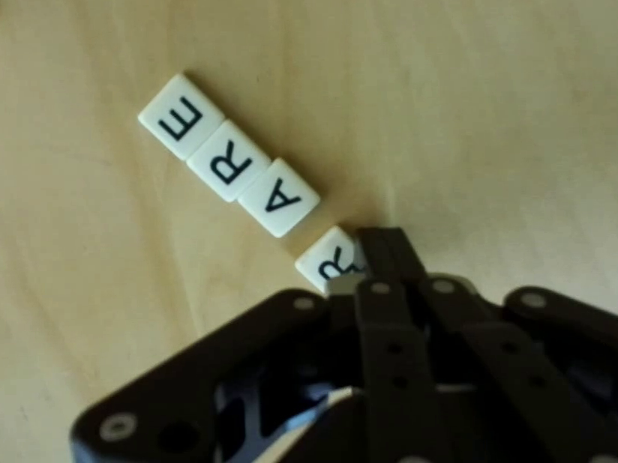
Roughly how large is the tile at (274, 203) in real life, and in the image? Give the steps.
Real span ≈ 1.8 cm
Edge pixels: (258, 221), (300, 177)
Span in the image = sqrt((300 - 258)^2 + (221 - 177)^2) = 61 px
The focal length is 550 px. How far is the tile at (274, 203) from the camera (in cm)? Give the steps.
Distance = focal length * real span / span in the image = 550 * 1.8 / 61 = 16.2 cm
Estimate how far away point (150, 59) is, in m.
0.15
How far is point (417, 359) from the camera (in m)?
0.09
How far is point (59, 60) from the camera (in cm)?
15.5
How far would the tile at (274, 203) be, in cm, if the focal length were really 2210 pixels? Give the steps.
Distance = focal length * real span / span in the image = 2210 * 1.8 / 61 = 65.2 cm
